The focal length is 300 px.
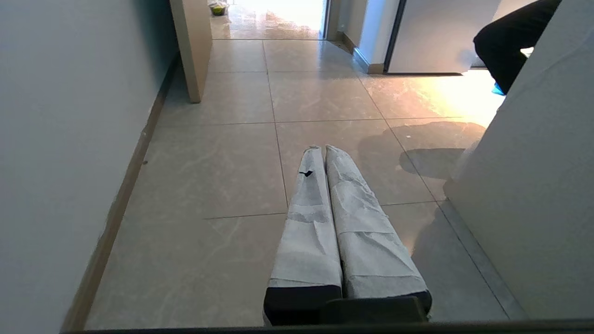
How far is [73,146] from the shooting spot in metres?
0.81

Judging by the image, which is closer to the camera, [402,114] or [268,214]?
[268,214]

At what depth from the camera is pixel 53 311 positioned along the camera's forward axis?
0.70 metres

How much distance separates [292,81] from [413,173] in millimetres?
995

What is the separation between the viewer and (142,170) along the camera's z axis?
1254 mm

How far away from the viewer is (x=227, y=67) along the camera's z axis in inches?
79.89

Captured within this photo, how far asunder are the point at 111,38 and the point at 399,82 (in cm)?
164.3

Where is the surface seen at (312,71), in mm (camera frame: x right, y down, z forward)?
(109, -684, 2065)

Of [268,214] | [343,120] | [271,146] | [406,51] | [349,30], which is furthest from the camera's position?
[349,30]

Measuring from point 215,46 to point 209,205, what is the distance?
1609 millimetres

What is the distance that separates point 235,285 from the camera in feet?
2.99

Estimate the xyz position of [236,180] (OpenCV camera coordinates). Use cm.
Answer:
(-24.7, 3.9, 124.5)

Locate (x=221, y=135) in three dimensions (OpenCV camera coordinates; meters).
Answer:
(-0.368, -0.173, 1.467)

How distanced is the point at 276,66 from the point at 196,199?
1290mm

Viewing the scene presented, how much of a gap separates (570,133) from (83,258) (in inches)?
52.01

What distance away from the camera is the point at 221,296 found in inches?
34.85

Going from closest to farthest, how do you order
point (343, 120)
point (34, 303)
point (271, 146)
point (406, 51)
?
point (34, 303), point (271, 146), point (343, 120), point (406, 51)

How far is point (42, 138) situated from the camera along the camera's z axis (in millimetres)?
687

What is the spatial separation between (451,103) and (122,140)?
178.4cm

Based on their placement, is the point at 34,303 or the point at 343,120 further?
the point at 343,120

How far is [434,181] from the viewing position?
1304mm

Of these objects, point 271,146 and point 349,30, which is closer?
point 271,146

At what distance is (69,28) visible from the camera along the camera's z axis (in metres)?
0.82
